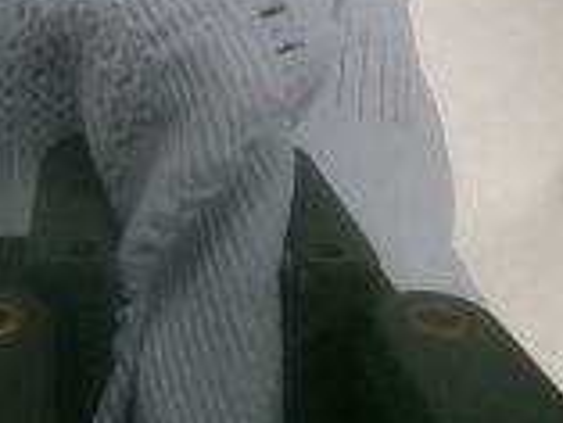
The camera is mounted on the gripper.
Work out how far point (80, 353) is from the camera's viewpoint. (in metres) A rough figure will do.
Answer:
0.08 metres
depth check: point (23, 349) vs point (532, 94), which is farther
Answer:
Point (532, 94)
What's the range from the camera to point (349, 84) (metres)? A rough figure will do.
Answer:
0.13 metres
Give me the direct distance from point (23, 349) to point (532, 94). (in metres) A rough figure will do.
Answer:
0.25 metres
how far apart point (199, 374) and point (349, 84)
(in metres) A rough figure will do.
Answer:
0.06 metres
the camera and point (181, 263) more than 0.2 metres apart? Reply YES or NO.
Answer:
NO
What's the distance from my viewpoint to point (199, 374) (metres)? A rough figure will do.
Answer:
0.08 metres
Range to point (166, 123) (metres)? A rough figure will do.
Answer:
0.08 metres
